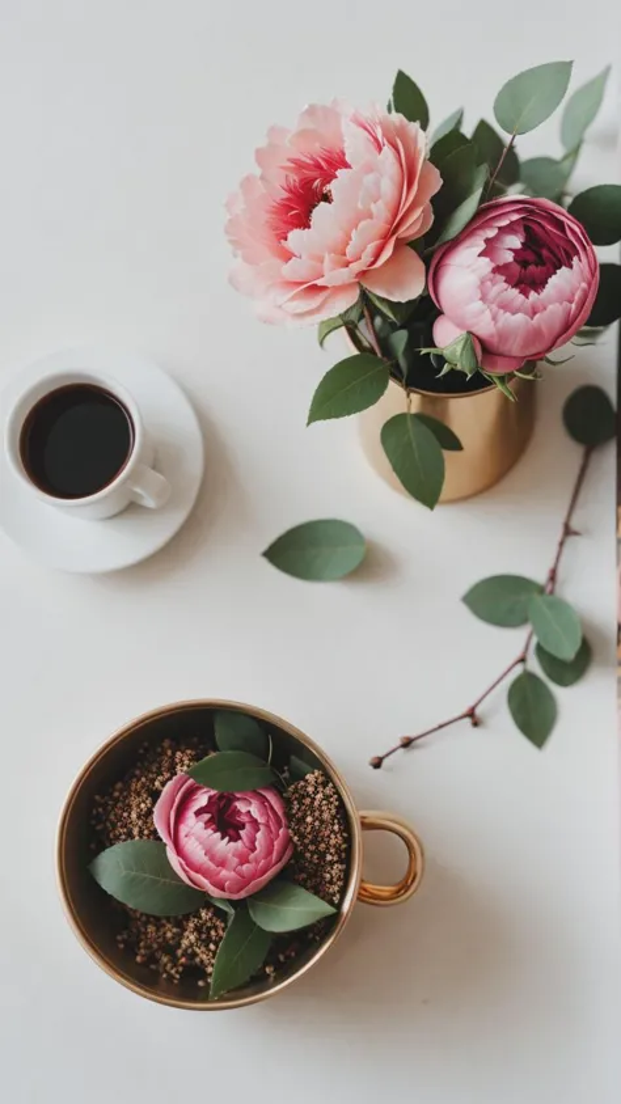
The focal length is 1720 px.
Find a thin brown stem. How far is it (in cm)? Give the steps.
Location: (529, 638)
Endpoints: (377, 769), (592, 449)
Size in the image = sqrt((592 - 377)^2 + (769 - 449)^2) = 386 px
Real size: about 19.4 cm
Depth = focal length * real size / size in the image = 1720 * 19.4 / 386 = 86.4 cm
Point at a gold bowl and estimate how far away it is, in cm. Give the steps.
Location: (101, 906)
Endpoints: (56, 857), (421, 857)
Size in the image = 421 - 56 = 365 px
Real size: about 17.1 cm
Depth = focal length * real size / size in the image = 1720 * 17.1 / 365 = 80.6 cm
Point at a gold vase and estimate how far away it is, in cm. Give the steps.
Location: (470, 424)
Endpoints: (360, 435), (531, 431)
Size in the image = sqrt((531 - 360)^2 + (435 - 431)^2) = 171 px
Real size: about 8.4 cm
Depth = focal length * real size / size in the image = 1720 * 8.4 / 171 = 84.5 cm
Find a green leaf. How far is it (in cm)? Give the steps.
Location: (144, 879)
Endpoints: (97, 855), (198, 908)
Size in the image = sqrt((198 - 97)^2 + (908 - 855)^2) = 114 px
Real size: about 5.2 cm
Depth = focal length * real size / size in the image = 1720 * 5.2 / 114 = 78.5 cm
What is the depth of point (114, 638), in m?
0.875
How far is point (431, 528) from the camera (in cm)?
88.3
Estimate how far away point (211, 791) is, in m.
0.794
